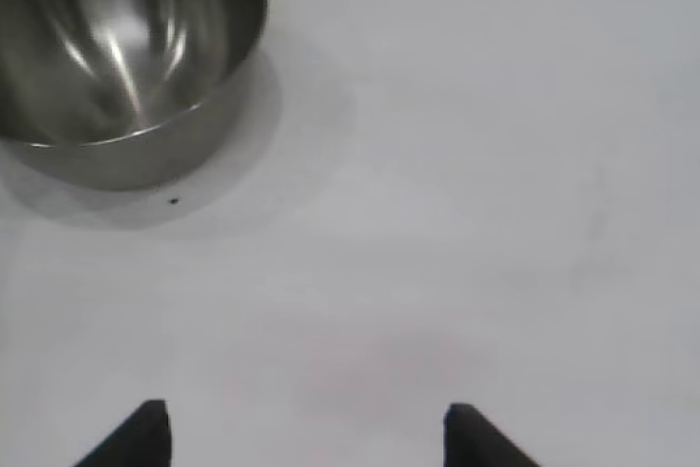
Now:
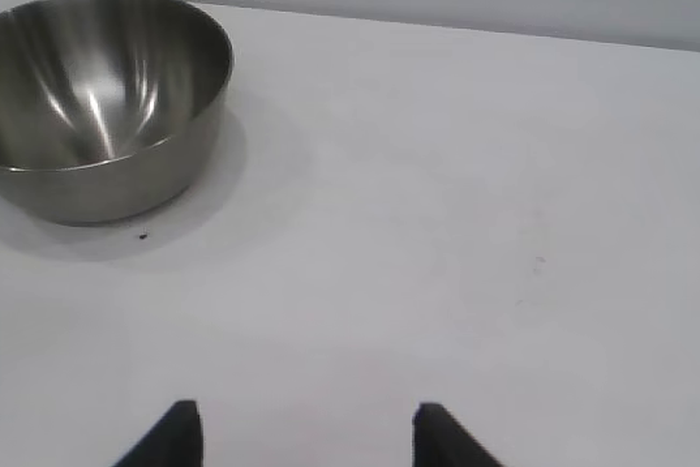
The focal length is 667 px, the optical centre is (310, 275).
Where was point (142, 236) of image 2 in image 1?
[173, 201]
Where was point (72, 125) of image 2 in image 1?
[92, 73]
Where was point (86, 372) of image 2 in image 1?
[124, 355]
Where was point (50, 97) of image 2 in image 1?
[67, 43]
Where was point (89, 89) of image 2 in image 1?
[110, 32]
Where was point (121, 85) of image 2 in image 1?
[146, 26]
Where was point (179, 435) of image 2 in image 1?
on the gripper
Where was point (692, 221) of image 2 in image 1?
out of view
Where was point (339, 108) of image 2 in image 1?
[380, 48]
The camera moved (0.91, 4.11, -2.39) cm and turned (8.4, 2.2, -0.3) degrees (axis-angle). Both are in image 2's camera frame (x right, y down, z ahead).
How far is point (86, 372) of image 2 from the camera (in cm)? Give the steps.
Same point in image 1: (124, 355)
Lens distortion: small
With the camera's turn undone = (124, 355) rotated by (-8.4, -2.2, 0.3) degrees = (89, 457)
Disparity in y = 457 − 372 = 85 px
Pixels from centre = 457 − 275 = 182 px
Depth = (focal length × move down − pixels from centre × move ahead) ÷ disparity = (667 × 4.11 − 182 × (-2.39)) ÷ 85 = (2741.37 − (-434.98)) ÷ 85 = 3176.35 ÷ 85 = 37.4 cm
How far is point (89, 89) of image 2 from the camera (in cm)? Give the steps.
Same point in image 1: (110, 32)
Lens distortion: small
With the camera's turn undone = (110, 32) rotated by (-8.4, -2.2, 0.3) degrees = (92, 135)
Disparity in y = 135 − 89 = 46 px
Pixels from centre = 135 − 275 = -140 px
Depth = (focal length × move down − pixels from centre × move ahead) ÷ disparity = (667 × 4.11 − (-140) × (-2.39)) ÷ 46 = (2741.37 − 334.6) ÷ 46 = 2406.77 ÷ 46 = 52.3 cm
